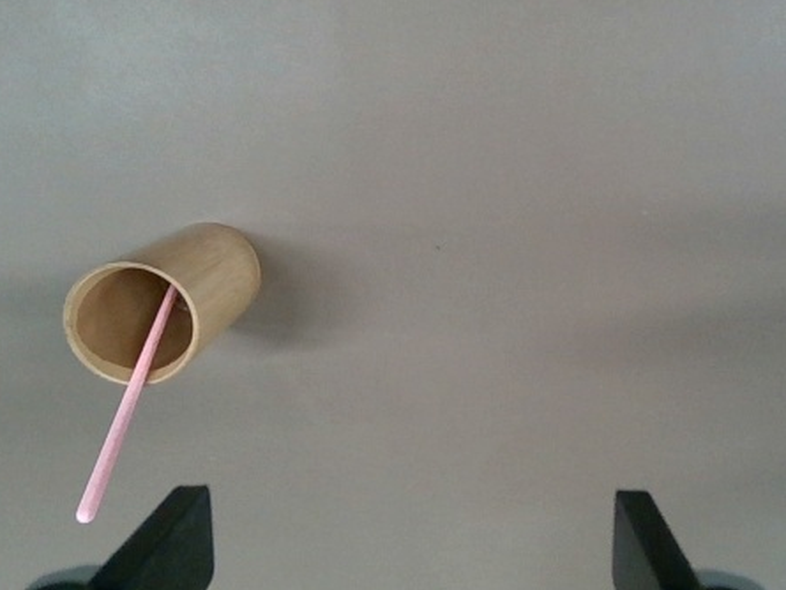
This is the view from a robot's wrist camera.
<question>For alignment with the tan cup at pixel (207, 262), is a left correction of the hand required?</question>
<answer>Yes</answer>
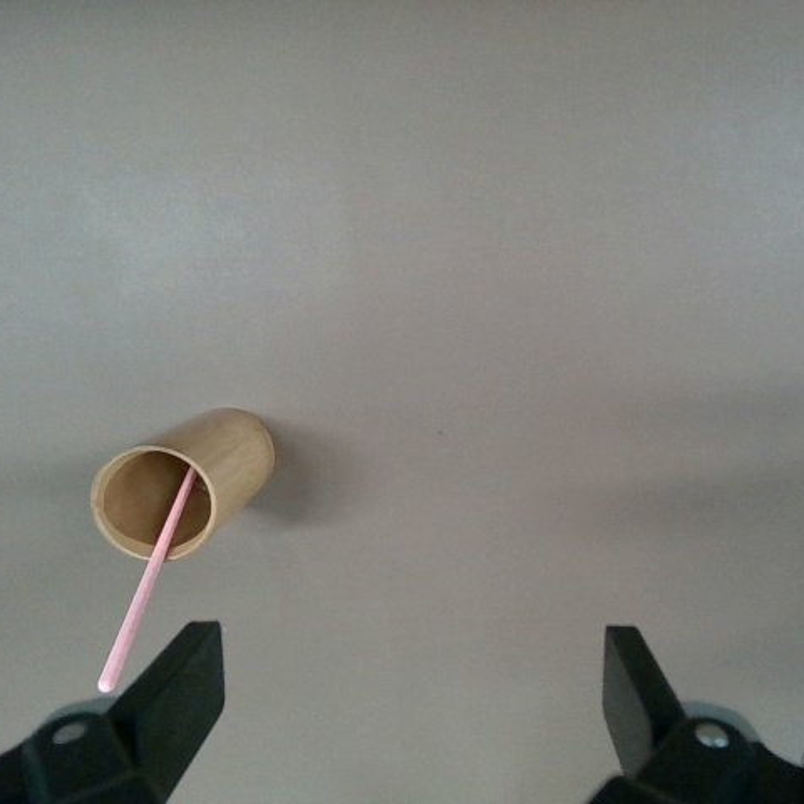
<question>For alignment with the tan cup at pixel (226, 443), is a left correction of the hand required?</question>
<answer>Yes</answer>
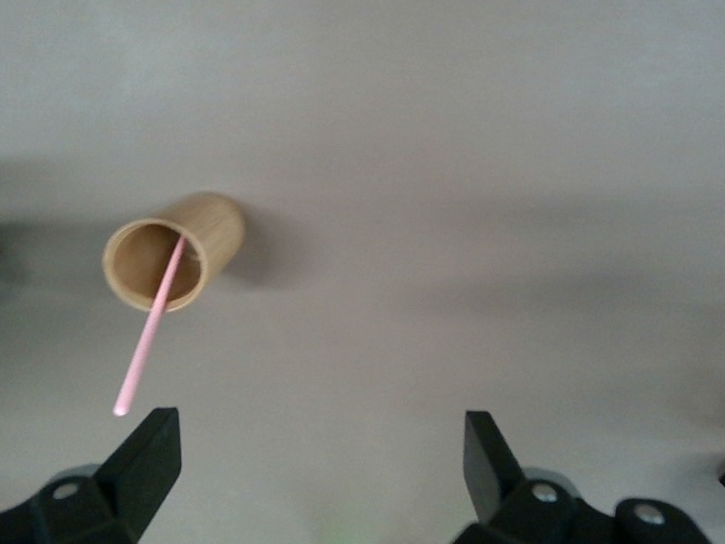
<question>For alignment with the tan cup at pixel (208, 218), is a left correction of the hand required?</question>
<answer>Yes</answer>
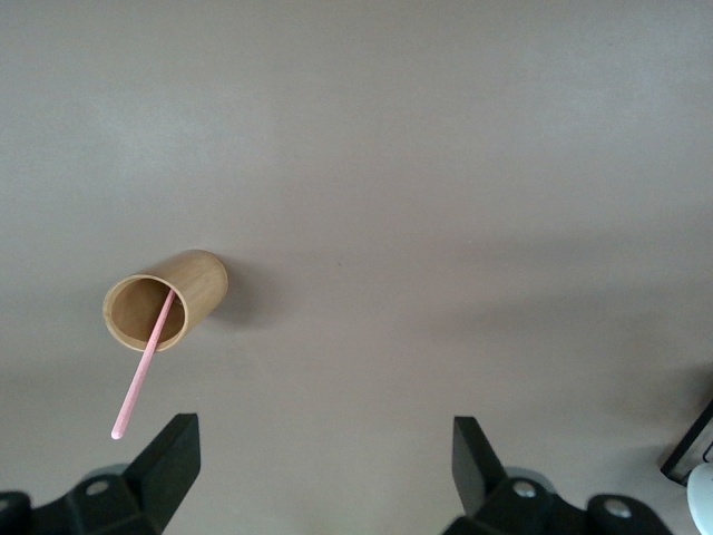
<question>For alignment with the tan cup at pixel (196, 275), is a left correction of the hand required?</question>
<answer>Yes</answer>
